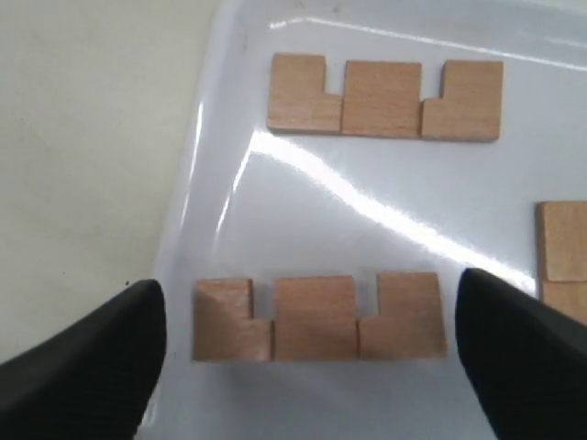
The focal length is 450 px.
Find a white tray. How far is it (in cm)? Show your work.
Position in the image: (268, 206)
Edges: (168, 220), (533, 220)
Span in pixels = 533 - 168 = 365 px
Actual span ≈ 12.2 cm
Depth = focal length * actual span / span in pixels = 450 * 12.2 / 365 = 15.0 cm
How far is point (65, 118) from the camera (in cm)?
16.7
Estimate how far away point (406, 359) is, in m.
0.149
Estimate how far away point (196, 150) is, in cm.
15.8
